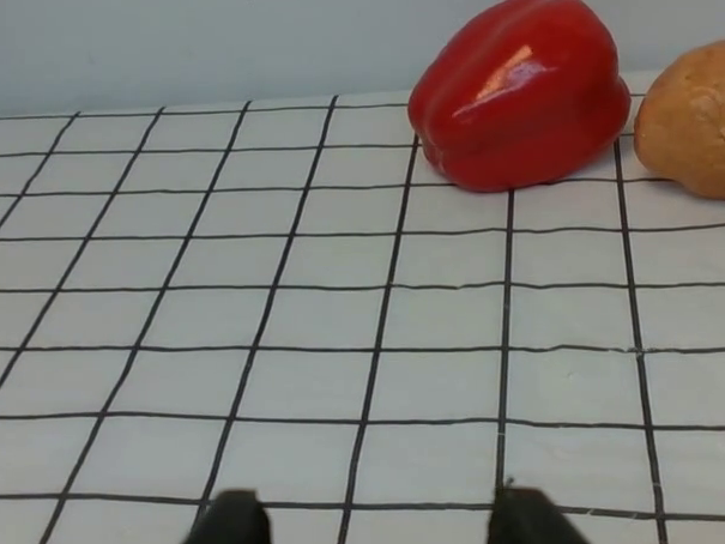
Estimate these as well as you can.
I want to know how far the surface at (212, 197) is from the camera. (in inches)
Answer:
Roughly 19.9 in.
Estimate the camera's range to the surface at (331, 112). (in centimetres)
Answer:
Depth: 56.6 cm.
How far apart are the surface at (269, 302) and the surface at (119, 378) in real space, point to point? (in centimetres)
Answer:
I get 6.7 cm.
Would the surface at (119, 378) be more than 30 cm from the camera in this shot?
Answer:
yes
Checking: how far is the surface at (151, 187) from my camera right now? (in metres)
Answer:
Its depth is about 0.517 m.
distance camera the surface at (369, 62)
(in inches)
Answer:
22.5 in.
